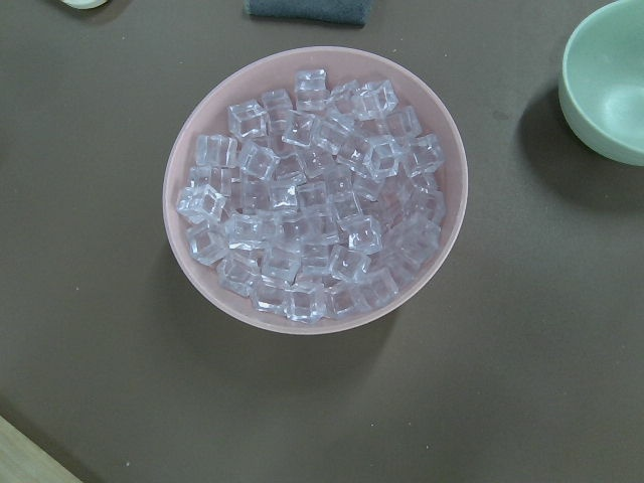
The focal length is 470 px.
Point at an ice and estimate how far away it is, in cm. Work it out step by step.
Location: (247, 116)
Edges: (229, 124), (267, 115)
Size in the image = √((267 - 229)² + (124 - 115)²) = 39 px
Real size ≈ 3.0 cm
Distance from the camera = focal length · real size / size in the image = 470 · 3.0 / 39 = 36.2 cm
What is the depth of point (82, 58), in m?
0.48
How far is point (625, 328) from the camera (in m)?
0.34
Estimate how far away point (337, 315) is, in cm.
30.2
